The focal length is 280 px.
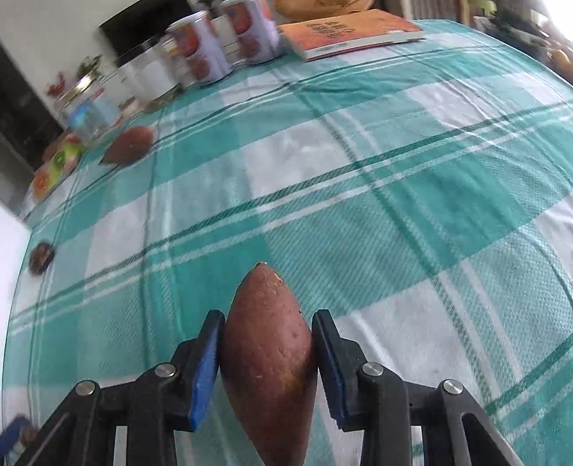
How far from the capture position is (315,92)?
27.1 cm

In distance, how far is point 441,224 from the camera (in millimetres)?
148

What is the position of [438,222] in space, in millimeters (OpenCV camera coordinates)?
(93, -7, 149)

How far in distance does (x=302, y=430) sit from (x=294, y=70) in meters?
0.376

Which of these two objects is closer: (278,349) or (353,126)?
(278,349)

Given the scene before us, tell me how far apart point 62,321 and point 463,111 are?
1.382 ft

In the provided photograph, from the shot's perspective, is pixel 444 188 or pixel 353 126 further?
pixel 353 126

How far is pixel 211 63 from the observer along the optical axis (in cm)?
34.6

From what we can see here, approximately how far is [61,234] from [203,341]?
31.6 centimetres

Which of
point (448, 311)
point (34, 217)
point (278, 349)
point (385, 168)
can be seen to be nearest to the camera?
point (278, 349)

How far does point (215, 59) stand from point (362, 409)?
439mm

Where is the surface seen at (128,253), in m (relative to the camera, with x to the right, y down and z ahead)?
(-0.132, 0.016, 0.204)

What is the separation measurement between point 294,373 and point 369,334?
0.178ft

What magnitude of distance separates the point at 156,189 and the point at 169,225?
6.0 cm

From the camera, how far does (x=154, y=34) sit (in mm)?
1881

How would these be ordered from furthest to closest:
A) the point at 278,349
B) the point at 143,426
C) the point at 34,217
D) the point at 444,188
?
the point at 34,217 → the point at 444,188 → the point at 278,349 → the point at 143,426

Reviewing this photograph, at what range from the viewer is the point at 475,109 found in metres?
0.199

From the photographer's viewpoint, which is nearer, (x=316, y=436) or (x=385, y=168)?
(x=316, y=436)

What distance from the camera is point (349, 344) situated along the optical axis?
9.0cm

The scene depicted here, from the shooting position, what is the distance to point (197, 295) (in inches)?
6.41

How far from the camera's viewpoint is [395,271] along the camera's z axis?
0.461 ft

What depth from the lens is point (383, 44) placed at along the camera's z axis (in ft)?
1.047

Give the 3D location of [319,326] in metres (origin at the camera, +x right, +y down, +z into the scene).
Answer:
(0.013, 0.036, 0.102)
